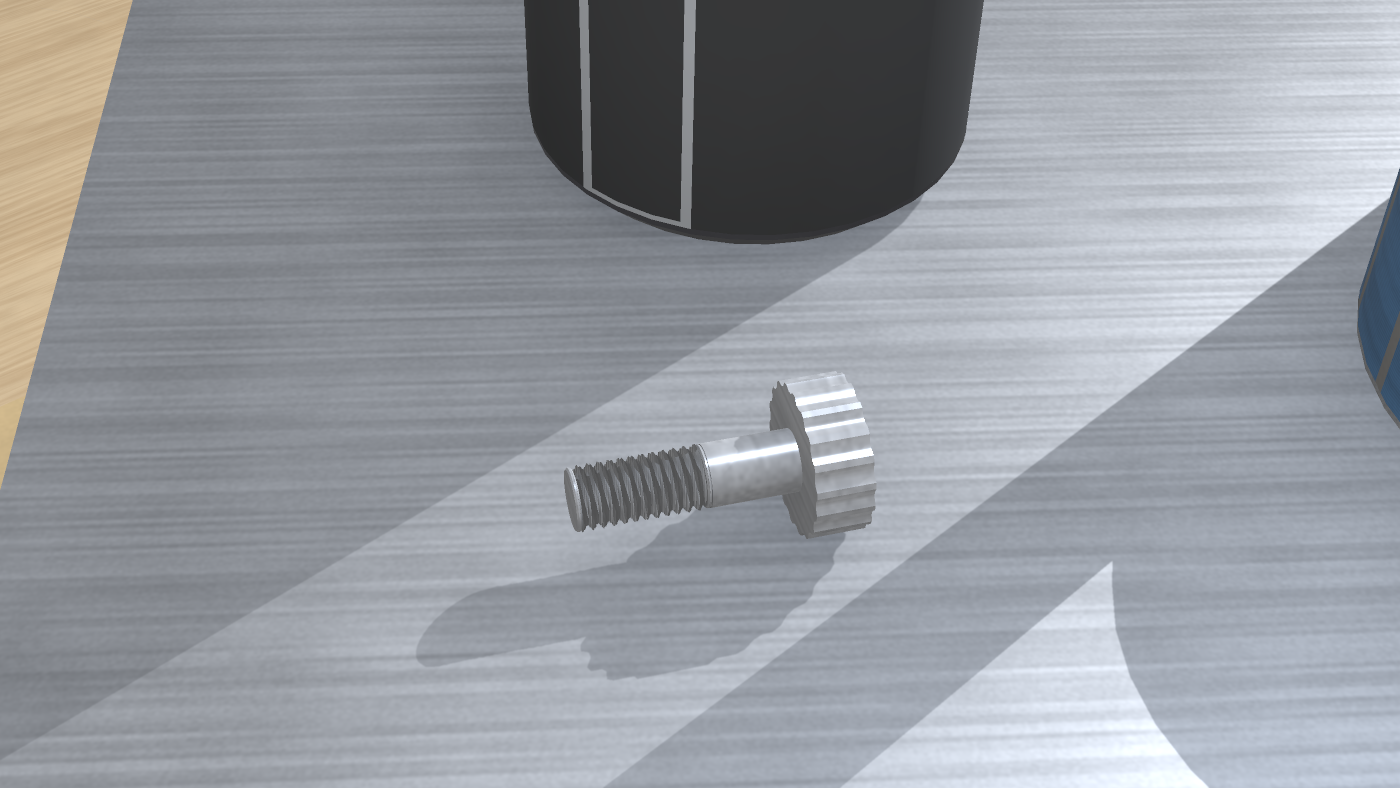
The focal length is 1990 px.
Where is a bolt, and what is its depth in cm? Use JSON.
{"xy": [776, 462], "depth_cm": 23.4}
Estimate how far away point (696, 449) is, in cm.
23.4
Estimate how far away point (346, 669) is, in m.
0.226
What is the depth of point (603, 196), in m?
0.281
